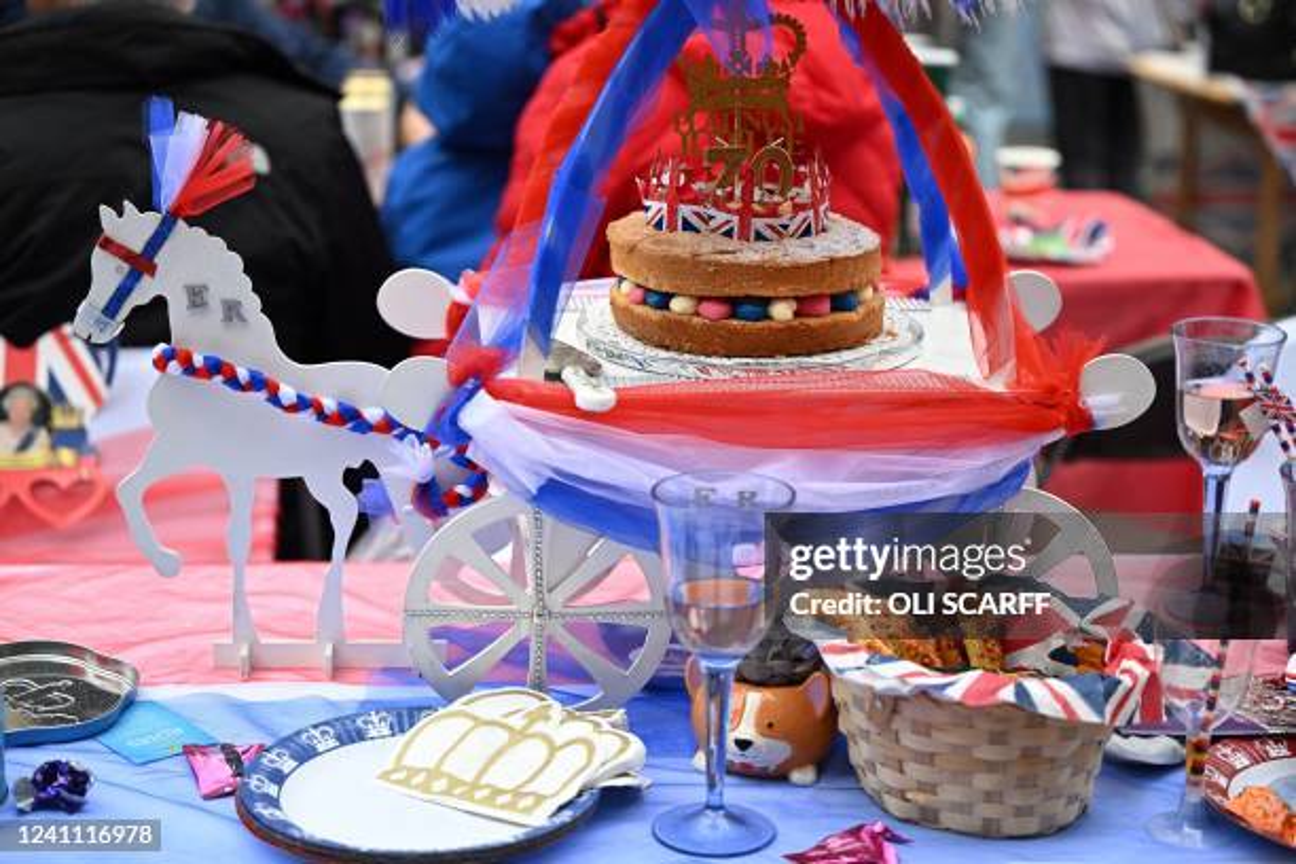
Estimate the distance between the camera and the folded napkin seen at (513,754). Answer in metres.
~1.59 meters
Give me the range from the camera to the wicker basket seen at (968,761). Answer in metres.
~1.52 meters
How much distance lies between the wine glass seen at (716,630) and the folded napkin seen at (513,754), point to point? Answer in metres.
~0.20 meters
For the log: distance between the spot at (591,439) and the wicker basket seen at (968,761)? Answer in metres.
~0.30 meters
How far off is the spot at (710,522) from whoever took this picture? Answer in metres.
~1.44 meters
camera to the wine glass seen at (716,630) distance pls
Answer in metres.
~1.45 meters
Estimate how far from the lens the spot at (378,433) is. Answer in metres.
~1.73 meters
